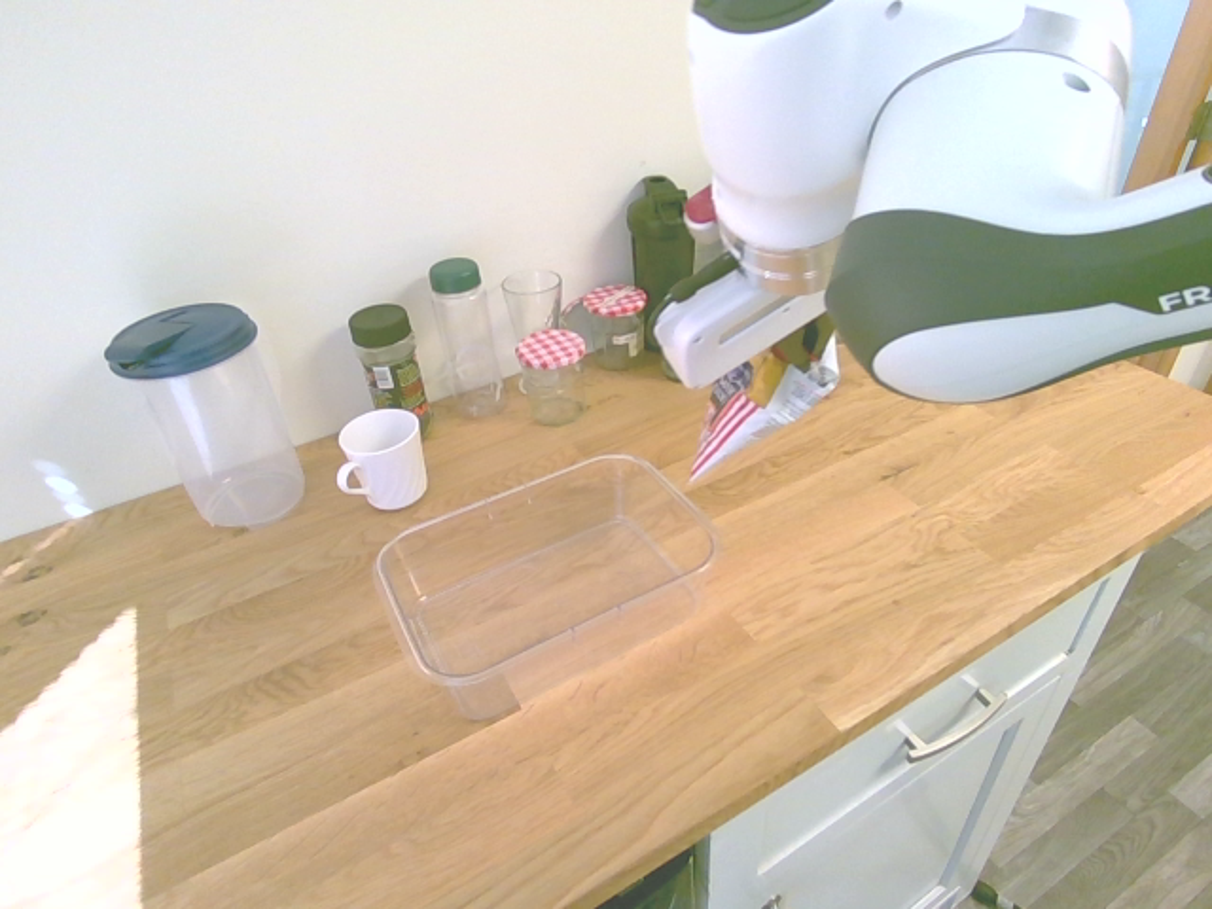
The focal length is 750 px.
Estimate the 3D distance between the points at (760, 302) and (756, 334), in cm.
3.4
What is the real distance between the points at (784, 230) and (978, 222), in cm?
12.8
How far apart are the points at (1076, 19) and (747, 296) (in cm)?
19.9
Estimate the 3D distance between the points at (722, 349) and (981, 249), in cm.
22.8
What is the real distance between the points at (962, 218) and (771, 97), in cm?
9.2
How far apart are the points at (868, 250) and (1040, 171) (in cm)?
6.1
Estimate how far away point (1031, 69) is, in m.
0.28
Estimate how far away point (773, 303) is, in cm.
46.4
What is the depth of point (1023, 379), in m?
0.28
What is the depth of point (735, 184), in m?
0.35
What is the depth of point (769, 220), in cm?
37.3
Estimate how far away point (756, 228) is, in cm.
38.3
